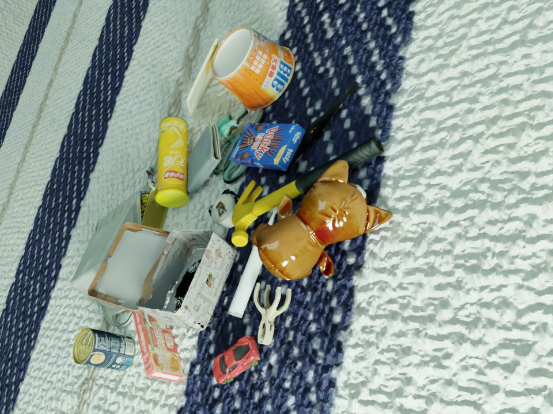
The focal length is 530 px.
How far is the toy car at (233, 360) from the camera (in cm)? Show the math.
Edges: (213, 374), (257, 345)
Actual size across the view: about 8.9 cm
Size in pixels = sqrt((257 - 213)^2 + (374 - 345)^2) = 53 px
Depth = focal length * actual size / size in pixels = 530 * 8.9 / 53 = 89.0 cm
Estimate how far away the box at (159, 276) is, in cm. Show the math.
Edges: (109, 250), (223, 288)
Actual size across the view: about 23.3 cm
Size in pixels = sqrt((223 - 109)^2 + (288 - 250)^2) = 120 px
Depth = focal length * actual size / size in pixels = 530 * 23.3 / 120 = 102.9 cm
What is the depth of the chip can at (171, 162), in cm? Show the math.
Edges: (171, 117), (171, 208)
Actual size across the view: about 20.9 cm
Size in pixels = 208 - 117 = 91 px
Depth = focal length * actual size / size in pixels = 530 * 20.9 / 91 = 121.7 cm
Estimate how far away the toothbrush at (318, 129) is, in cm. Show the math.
Edges: (358, 82), (288, 166)
Actual size across the view: about 19.6 cm
Size in pixels = sqrt((358 - 288)^2 + (166 - 82)^2) = 109 px
Depth = focal length * actual size / size in pixels = 530 * 19.6 / 109 = 95.3 cm
